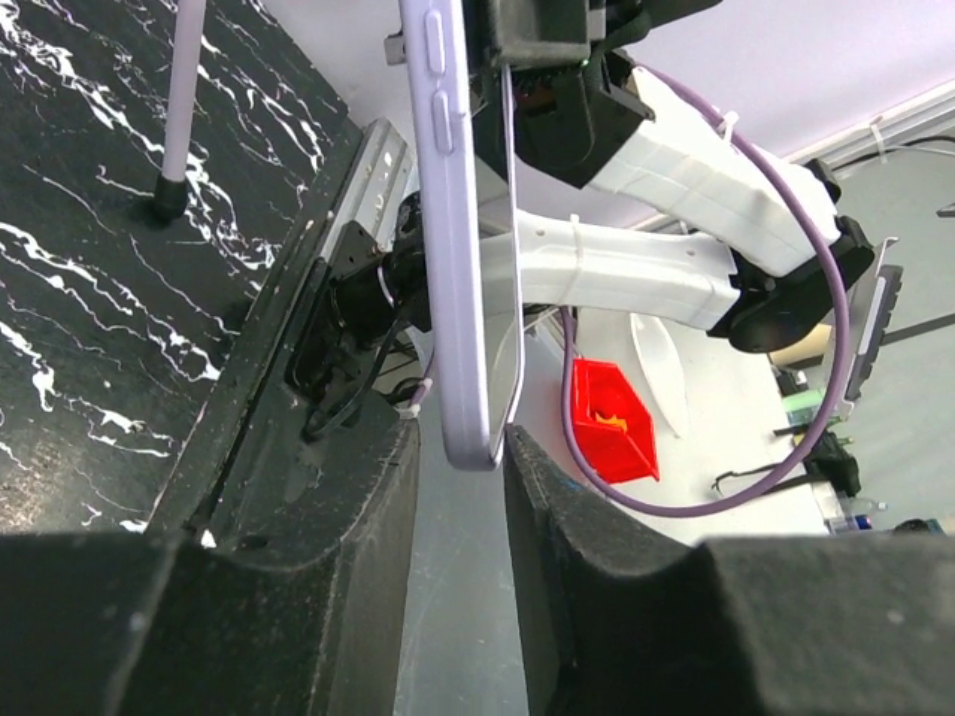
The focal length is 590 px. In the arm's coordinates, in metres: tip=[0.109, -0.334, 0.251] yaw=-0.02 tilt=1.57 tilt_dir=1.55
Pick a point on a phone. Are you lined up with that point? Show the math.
Phone: pixel (479, 328)
Where the gripper would land, going straight down: (37, 599)
Gap right in the image ≈ -0.023 m (measured parallel to the ground, though from here the point appears right of the landing spot)
Gap up in the image ≈ 0.007 m
Image right, in the arm's axes = (cos(yaw), sin(yaw)) = (cos(-0.02), sin(-0.02)) = (1.000, -0.020)
Image up, in the arm's axes = (-sin(yaw), cos(yaw)) = (0.020, 1.000)
Move = gap right × image right + gap up × image up = -0.023 × (1.000, -0.020) + 0.007 × (0.020, 1.000) = (-0.023, 0.007) m
Goal = tip + move = (0.109, -0.334) + (-0.023, 0.007) = (0.086, -0.327) m
Length of the move = √((-0.023)² + 0.007²) = 0.024 m
Lined up (within 0.02 m)? 0.024 ≥ 0.02, so no
